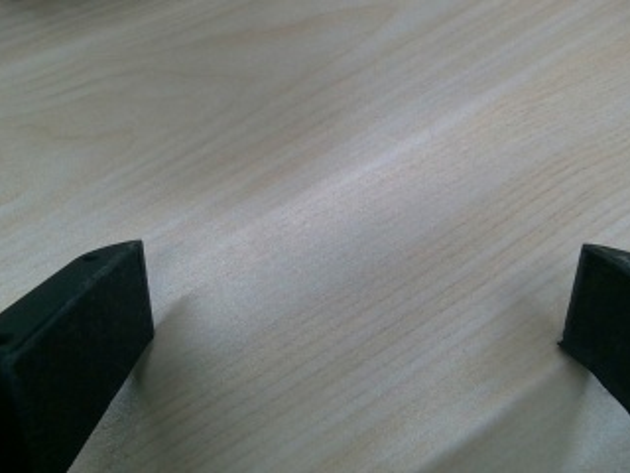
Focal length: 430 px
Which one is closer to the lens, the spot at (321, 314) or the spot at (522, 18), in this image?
The spot at (321, 314)
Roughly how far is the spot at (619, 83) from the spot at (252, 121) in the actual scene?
4.4 inches
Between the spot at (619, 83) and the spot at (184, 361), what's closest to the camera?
The spot at (184, 361)
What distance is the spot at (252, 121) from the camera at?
5.0 inches
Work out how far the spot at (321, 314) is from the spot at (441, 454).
1.5 inches
